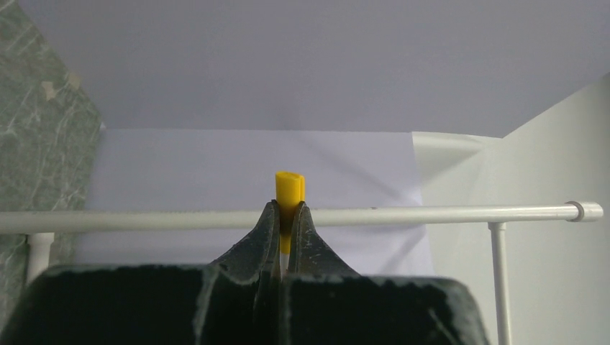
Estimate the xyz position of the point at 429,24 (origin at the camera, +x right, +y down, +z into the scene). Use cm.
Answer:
(24.5, -29.2, 60.1)

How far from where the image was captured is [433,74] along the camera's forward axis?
736 mm

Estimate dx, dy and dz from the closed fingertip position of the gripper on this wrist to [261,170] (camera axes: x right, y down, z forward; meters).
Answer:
(-0.111, -0.028, 0.705)

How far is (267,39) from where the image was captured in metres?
0.60

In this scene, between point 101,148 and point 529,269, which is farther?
point 529,269

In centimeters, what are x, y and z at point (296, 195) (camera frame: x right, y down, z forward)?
(-0.4, 0.9, 13.7)

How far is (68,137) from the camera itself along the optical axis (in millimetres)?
631

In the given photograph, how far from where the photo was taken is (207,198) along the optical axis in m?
0.80

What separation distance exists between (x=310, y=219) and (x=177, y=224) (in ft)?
1.00

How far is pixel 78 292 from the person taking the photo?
3.2 centimetres

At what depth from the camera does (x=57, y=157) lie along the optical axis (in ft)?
1.94

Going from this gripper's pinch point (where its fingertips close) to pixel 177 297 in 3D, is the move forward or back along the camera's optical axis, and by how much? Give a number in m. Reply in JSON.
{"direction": "back", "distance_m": 0.118}

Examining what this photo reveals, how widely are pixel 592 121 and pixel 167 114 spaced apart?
158.1 centimetres

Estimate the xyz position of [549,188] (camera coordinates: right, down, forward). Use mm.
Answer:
(873, 51, 1094)

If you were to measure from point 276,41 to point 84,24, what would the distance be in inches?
13.37

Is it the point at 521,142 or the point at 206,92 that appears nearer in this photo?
the point at 206,92

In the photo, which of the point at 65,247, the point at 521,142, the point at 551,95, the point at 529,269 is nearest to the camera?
the point at 65,247

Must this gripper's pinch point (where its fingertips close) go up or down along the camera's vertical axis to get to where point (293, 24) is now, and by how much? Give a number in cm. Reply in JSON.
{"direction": "up", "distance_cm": 29.9}

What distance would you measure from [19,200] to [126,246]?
0.26 meters

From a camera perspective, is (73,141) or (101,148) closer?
(73,141)

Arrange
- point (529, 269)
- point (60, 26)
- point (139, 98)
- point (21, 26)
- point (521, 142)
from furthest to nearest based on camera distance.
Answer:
point (521, 142) → point (529, 269) → point (139, 98) → point (60, 26) → point (21, 26)

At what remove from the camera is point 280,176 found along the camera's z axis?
0.14 meters

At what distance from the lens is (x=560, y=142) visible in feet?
3.84

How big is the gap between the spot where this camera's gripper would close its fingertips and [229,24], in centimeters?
52.6

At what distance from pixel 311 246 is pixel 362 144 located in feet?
2.89

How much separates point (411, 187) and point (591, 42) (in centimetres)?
51.9

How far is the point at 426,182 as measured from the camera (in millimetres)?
978
